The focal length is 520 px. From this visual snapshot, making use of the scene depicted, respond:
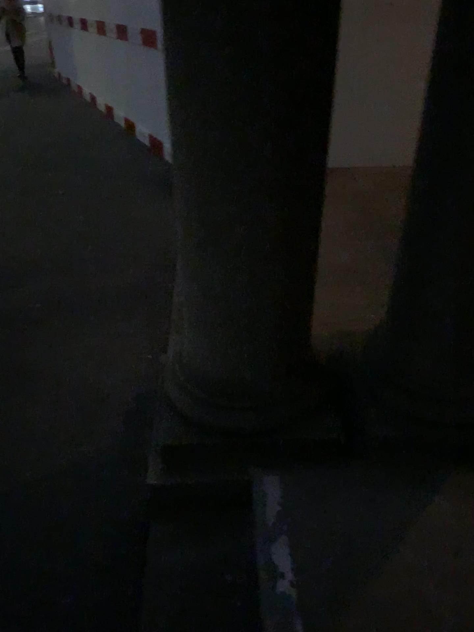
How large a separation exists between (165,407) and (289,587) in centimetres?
66

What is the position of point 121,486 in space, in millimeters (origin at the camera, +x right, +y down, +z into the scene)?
(-395, 608, 1795)

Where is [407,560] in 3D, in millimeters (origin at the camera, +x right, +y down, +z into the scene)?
(452, 663, 1381)

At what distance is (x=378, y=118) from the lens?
12.8 ft

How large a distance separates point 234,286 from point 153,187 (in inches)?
134

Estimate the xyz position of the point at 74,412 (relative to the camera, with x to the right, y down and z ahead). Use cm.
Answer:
(-66, 42, 213)

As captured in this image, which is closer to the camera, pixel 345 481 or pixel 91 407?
pixel 345 481

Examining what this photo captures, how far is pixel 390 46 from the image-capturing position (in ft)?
12.0

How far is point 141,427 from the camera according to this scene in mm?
2037

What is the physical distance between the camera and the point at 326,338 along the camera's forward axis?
2.06 metres

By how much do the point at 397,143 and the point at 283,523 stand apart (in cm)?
331

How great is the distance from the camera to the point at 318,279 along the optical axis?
2.63 m

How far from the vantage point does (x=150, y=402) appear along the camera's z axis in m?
2.15

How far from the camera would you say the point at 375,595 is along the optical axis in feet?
4.28

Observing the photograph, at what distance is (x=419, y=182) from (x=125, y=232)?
2.62 metres

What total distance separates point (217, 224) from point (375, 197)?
2465mm

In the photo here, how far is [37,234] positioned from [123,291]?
114 centimetres

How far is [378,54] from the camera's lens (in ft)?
12.0

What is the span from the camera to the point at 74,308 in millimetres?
2836
